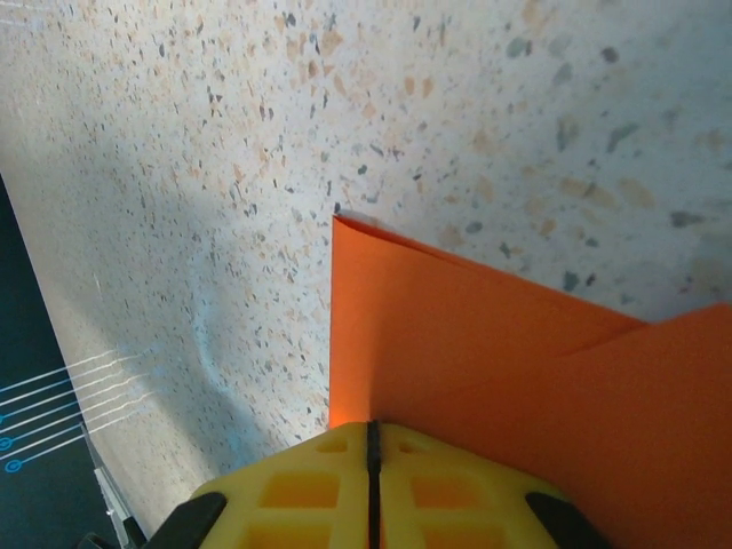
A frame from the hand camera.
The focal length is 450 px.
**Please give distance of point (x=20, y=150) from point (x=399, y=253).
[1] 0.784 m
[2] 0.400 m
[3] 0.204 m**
2

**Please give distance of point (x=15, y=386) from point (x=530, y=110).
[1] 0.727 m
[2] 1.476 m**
1

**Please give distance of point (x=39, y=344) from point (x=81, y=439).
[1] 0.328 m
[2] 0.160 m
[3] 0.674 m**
2

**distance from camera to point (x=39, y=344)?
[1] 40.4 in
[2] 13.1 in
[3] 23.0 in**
3

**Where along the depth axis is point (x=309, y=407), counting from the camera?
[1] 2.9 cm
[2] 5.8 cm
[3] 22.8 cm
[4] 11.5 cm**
4

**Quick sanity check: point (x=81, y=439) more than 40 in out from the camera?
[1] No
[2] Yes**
1

